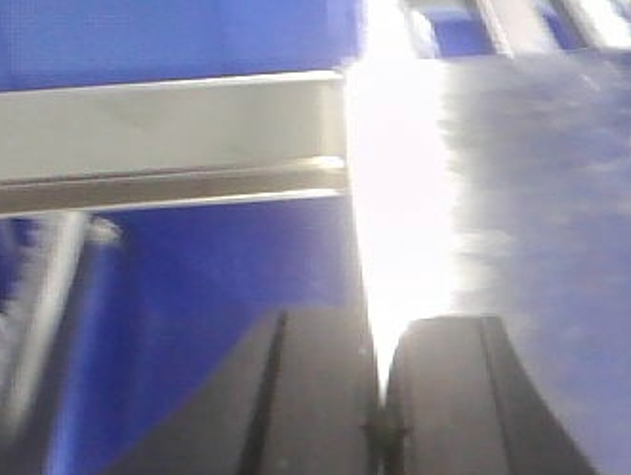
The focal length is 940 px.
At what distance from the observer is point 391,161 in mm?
481

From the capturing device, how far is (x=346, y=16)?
60.0 cm

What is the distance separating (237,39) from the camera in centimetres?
60.0

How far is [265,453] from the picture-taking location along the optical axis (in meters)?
0.09

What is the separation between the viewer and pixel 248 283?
1.27 metres

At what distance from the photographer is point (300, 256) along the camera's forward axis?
47.61 inches

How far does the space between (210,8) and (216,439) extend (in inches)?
20.46

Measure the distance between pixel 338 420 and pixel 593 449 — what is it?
0.772ft

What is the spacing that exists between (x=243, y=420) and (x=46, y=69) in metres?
0.55

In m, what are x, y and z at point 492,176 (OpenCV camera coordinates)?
(0.088, -0.030, 0.463)

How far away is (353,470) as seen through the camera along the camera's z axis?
92mm

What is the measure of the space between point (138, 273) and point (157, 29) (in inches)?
26.83

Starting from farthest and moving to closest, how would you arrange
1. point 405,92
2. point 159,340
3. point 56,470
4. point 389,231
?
point 159,340
point 56,470
point 405,92
point 389,231

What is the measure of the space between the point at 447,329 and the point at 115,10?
20.08 inches

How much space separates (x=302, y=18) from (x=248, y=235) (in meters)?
0.64

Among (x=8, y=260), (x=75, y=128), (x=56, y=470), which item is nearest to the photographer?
(x=75, y=128)

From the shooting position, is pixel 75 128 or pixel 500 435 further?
pixel 75 128

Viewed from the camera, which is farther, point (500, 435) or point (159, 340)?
point (159, 340)

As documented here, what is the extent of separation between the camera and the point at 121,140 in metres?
0.64

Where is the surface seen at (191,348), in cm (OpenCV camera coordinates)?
(-15.6, 13.9, 122.2)

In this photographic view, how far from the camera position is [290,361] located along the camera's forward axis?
0.11m

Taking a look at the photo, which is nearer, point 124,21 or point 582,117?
point 582,117

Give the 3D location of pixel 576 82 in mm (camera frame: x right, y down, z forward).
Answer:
(155, -92, 551)
